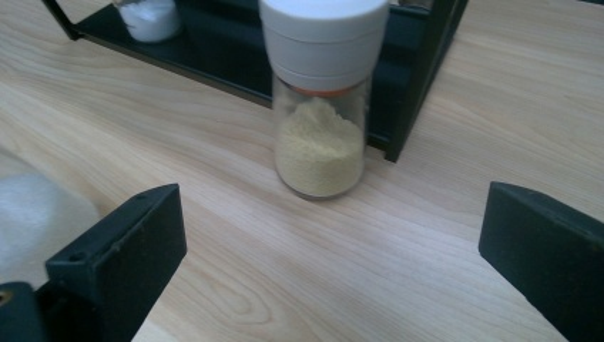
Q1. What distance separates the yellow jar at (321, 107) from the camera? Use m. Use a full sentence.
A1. The distance between the lens and the yellow jar at (321, 107) is 0.157 metres.

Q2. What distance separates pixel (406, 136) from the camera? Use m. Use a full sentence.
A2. The distance between the lens and pixel (406, 136) is 0.221 metres.

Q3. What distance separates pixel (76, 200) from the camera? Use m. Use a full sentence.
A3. The distance between the lens and pixel (76, 200) is 0.230 metres.

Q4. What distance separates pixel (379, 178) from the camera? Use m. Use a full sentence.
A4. The distance between the lens and pixel (379, 178) is 0.236 metres.

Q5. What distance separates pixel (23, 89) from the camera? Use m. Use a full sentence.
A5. The distance between the lens and pixel (23, 89) is 0.307 metres.

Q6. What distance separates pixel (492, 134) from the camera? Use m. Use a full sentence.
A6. The distance between the lens and pixel (492, 134) is 0.259 metres.

